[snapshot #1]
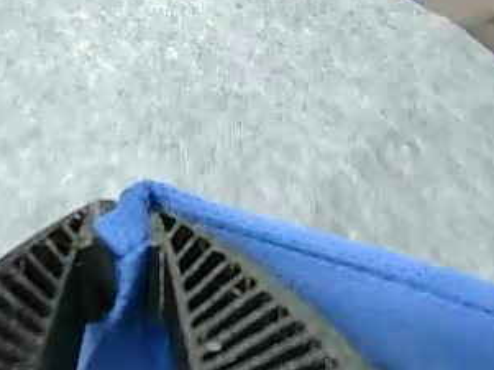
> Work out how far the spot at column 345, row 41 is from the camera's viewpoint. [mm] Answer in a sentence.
The estimated depth of the spot at column 345, row 41 from the camera is 455 mm.
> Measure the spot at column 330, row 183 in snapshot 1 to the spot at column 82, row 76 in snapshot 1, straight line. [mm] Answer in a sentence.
The Euclidean distance from the spot at column 330, row 183 in snapshot 1 to the spot at column 82, row 76 in snapshot 1 measures 151 mm.
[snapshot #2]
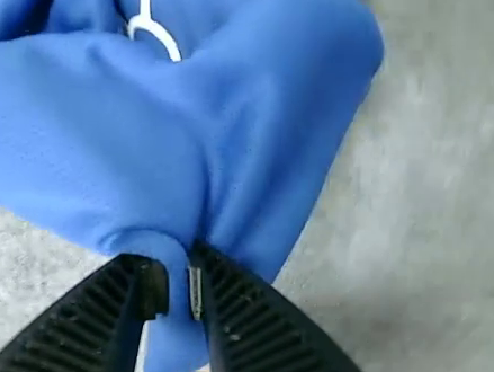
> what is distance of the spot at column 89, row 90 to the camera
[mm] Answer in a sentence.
From the viewpoint of this photo, the spot at column 89, row 90 is 157 mm away.
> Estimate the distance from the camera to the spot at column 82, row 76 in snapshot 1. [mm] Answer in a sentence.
The range from the camera to the spot at column 82, row 76 in snapshot 1 is 418 mm.
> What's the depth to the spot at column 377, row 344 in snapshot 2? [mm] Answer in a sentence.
The spot at column 377, row 344 in snapshot 2 sits 247 mm from the camera.
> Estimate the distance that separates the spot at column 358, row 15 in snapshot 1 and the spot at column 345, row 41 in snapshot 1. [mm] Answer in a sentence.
distance from the spot at column 358, row 15 in snapshot 1 to the spot at column 345, row 41 in snapshot 1 is roughly 24 mm
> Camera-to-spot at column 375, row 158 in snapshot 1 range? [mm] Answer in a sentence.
The spot at column 375, row 158 in snapshot 1 sits 422 mm from the camera.
